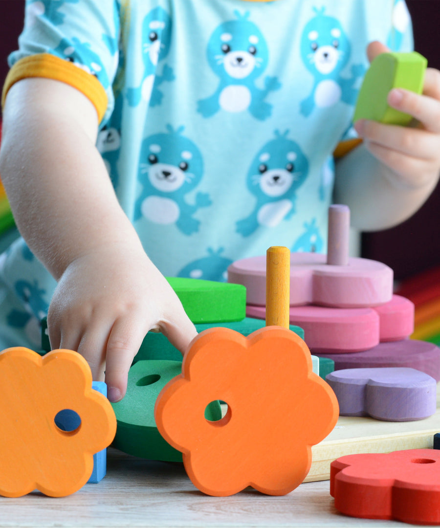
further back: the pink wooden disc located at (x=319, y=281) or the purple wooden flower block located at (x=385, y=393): The pink wooden disc.
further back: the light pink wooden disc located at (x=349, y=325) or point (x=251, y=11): Point (x=251, y=11).
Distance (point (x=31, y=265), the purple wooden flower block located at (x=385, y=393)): 31.4cm.
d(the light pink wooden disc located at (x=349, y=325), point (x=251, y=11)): 27.4cm.
